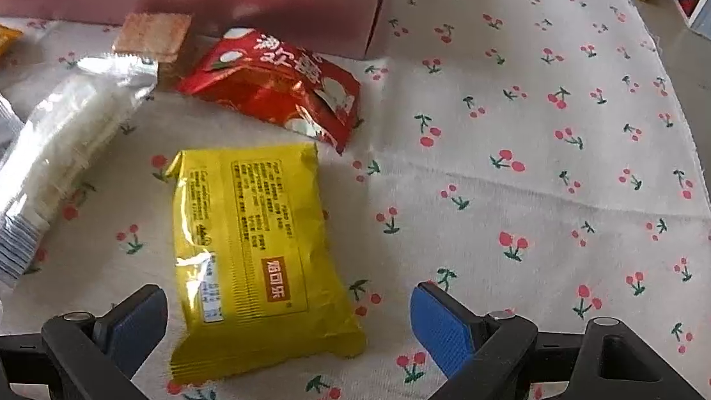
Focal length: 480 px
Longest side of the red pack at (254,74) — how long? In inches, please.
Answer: 2.9 inches.
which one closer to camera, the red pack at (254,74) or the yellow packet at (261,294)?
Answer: The yellow packet.
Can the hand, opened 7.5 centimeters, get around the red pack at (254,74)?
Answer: Yes.
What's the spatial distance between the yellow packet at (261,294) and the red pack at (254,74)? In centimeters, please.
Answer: 9.6 centimeters.
